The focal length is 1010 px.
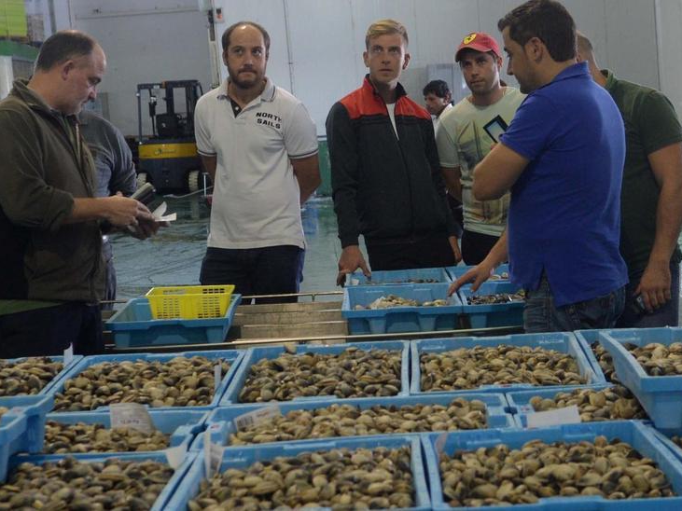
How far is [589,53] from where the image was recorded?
312 centimetres

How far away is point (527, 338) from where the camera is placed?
2599mm

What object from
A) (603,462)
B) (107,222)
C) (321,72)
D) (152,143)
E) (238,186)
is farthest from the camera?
(152,143)

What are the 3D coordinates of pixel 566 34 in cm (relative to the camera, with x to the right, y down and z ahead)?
(58, -57, 257)

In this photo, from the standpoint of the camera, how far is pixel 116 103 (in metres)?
19.1

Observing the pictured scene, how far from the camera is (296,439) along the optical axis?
1.98 metres

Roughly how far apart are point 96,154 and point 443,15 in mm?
9005

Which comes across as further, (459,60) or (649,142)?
(459,60)

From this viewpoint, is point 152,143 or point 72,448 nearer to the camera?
point 72,448

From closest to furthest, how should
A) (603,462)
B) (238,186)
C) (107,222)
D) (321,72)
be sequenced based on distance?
(603,462)
(107,222)
(238,186)
(321,72)

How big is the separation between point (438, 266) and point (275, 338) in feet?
3.73

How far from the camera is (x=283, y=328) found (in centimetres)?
316

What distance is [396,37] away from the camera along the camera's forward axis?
148 inches

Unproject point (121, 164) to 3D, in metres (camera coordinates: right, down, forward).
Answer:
(-0.90, -0.38, 4.23)

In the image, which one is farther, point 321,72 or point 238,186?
point 321,72

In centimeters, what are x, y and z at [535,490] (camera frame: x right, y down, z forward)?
(33, 39, 168)

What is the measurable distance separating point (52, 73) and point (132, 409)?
1263 millimetres

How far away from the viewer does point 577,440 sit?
1915mm

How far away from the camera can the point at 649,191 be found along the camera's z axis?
2.98 m

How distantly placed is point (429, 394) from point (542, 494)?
56 centimetres

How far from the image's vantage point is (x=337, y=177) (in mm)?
3812

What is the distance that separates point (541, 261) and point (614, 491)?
1.05 metres

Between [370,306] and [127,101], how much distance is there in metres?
16.6
